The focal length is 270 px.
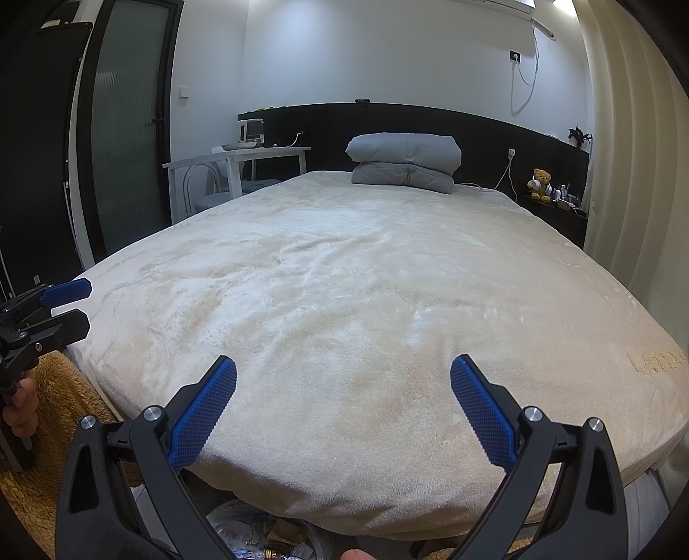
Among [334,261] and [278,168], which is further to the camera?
[278,168]

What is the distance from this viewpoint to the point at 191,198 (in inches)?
59.19

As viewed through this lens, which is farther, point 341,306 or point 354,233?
point 354,233

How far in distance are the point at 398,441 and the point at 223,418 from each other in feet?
0.557

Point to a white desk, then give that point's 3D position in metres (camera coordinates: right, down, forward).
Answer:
(234, 174), at (-0.538, -0.562, 1.176)

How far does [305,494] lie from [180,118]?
2045 millimetres

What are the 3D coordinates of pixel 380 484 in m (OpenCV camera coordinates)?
(0.033, 0.169, 0.177)

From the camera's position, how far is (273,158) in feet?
6.583

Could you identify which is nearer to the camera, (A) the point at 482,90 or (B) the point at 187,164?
(B) the point at 187,164

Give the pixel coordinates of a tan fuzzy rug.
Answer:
[65,388]

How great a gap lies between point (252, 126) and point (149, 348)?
1799 millimetres

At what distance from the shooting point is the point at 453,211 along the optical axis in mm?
909

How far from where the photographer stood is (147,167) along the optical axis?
3.917ft

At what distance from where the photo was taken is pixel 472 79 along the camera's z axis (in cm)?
135.5

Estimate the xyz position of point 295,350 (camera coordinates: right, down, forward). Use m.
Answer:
(-0.051, 0.072, 0.286)

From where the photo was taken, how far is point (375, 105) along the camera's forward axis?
163.7 cm

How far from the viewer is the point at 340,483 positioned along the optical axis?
181mm

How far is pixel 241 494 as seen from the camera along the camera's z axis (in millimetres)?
227

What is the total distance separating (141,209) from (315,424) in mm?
1685
